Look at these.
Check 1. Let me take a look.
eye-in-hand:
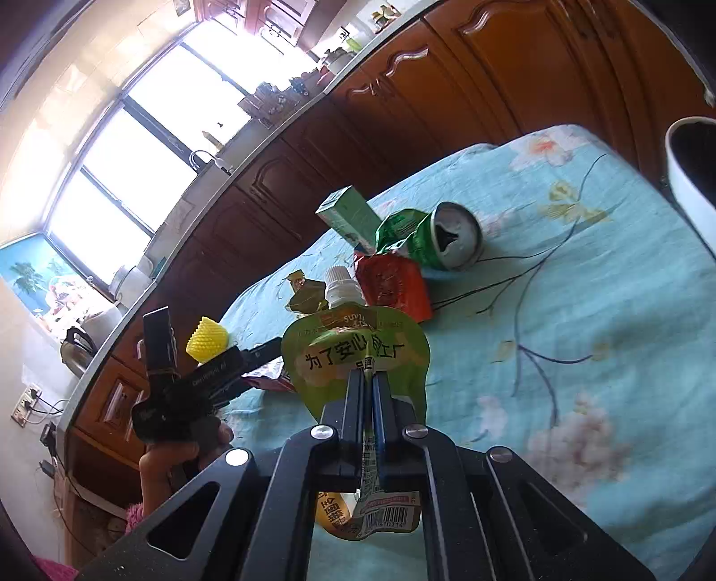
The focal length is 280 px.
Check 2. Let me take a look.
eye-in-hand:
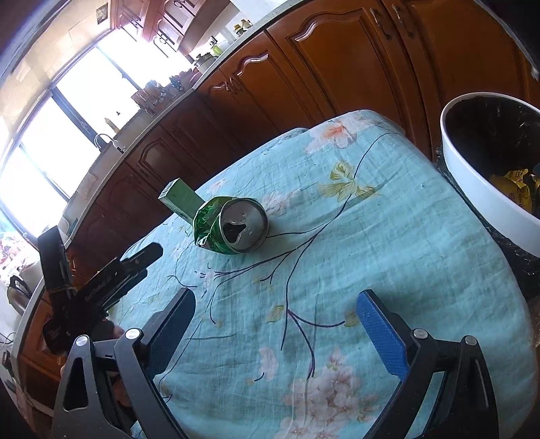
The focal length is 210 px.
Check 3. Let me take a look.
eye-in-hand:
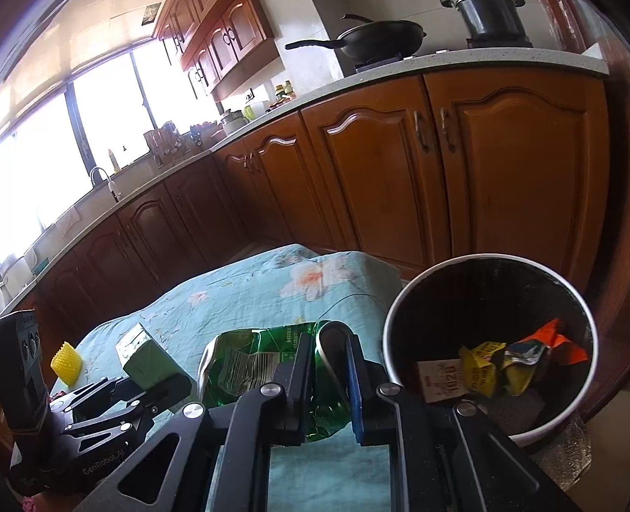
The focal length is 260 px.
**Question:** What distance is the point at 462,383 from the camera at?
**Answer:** 217mm

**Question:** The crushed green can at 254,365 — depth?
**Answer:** 116mm

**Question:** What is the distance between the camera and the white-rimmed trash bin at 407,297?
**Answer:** 236mm

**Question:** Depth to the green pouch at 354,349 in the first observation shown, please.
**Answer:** 118mm

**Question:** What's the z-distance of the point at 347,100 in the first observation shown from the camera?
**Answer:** 1155mm

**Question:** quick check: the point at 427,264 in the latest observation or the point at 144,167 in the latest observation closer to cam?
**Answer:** The point at 427,264 in the latest observation

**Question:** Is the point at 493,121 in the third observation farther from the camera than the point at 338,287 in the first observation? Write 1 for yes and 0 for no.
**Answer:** 1

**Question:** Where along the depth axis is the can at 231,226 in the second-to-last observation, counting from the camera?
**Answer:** 196mm

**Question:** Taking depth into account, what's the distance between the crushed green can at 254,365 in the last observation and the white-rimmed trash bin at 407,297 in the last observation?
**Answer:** 170mm

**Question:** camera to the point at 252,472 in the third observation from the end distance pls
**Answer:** 62mm

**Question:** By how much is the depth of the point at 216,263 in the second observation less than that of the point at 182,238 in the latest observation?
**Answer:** 1248mm

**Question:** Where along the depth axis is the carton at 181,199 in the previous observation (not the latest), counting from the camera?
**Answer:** 265mm

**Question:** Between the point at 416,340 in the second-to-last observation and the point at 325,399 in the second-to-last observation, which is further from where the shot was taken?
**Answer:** The point at 325,399 in the second-to-last observation

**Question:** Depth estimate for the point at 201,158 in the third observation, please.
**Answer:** 1444mm

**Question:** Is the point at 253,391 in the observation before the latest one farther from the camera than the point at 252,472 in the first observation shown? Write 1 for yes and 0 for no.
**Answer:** 1

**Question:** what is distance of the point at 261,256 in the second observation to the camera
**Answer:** 198mm

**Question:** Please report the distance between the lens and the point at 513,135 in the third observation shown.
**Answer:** 396mm

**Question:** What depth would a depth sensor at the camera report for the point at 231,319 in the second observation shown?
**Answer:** 172mm

